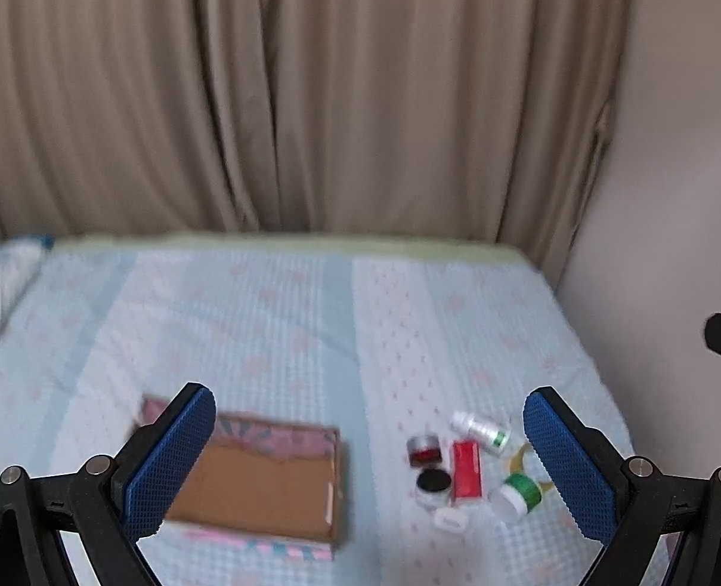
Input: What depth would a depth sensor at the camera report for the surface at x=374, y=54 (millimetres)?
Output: 740 millimeters, roughly.
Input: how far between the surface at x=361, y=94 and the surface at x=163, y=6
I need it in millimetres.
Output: Roughly 582 millimeters.
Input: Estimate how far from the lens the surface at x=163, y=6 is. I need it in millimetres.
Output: Around 603 millimeters.
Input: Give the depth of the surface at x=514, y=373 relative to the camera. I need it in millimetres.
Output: Estimated at 742 millimeters.
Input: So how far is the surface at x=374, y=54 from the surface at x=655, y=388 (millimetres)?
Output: 1082 millimeters
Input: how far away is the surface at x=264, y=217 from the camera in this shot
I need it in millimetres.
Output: About 1065 millimeters from the camera.
